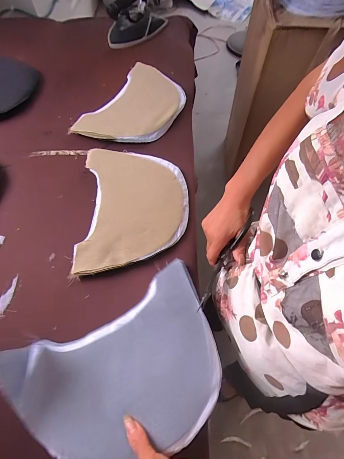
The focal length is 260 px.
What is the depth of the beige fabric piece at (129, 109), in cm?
66.2
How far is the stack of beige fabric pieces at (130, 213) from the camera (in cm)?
53.6
